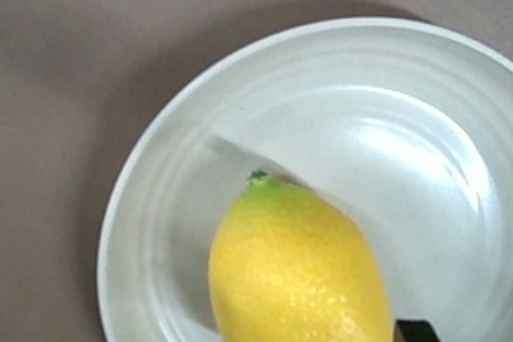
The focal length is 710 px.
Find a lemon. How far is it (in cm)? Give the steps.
Position in the image: (303, 315)
Edges: (216, 319), (377, 265)
Size in pixels = sqrt((377 - 216)**2 + (319 - 265)**2) = 170 px
Actual size ~ 6.0 cm
Distance = focal length * actual size / size in pixels = 710 * 6.0 / 170 = 25.1 cm
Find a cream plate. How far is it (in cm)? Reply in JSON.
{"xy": [409, 123], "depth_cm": 28.1}
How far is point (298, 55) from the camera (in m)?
0.264
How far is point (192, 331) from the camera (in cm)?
28.8
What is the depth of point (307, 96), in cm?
27.5
